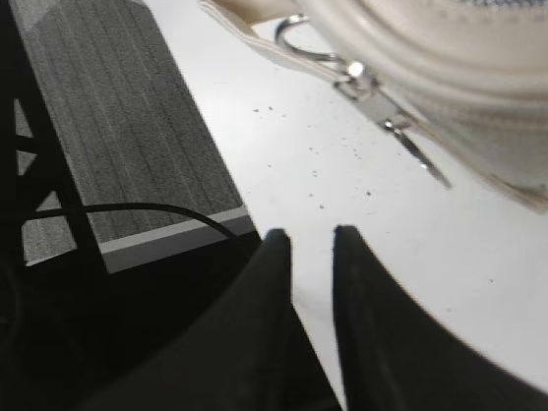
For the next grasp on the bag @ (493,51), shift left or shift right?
The bag @ (493,51)? right.
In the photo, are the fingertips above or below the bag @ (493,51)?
In the photo, the fingertips are below the bag @ (493,51).
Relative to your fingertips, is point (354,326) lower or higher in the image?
Point (354,326) is lower in the image.
